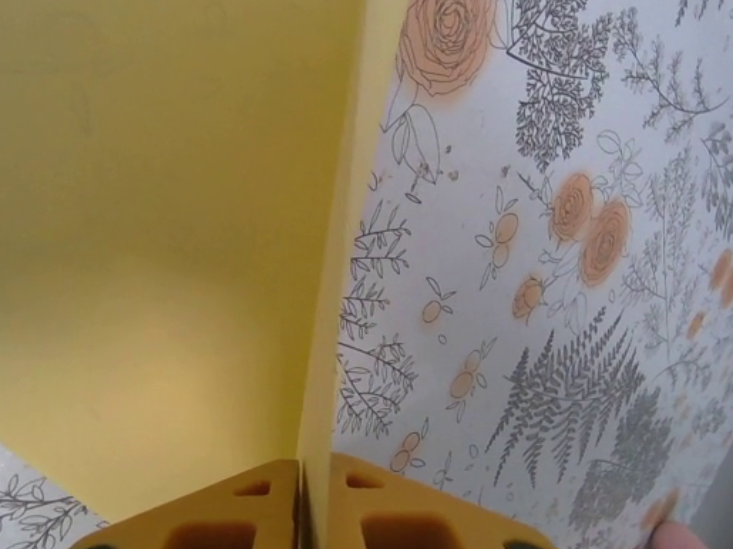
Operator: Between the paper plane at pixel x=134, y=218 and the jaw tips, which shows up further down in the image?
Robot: The jaw tips
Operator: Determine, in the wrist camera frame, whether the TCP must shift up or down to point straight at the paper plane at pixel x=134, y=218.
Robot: Up
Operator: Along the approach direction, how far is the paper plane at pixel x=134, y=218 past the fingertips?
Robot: 3.9 cm
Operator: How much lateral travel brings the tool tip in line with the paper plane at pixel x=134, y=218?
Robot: 3.6 cm to the left
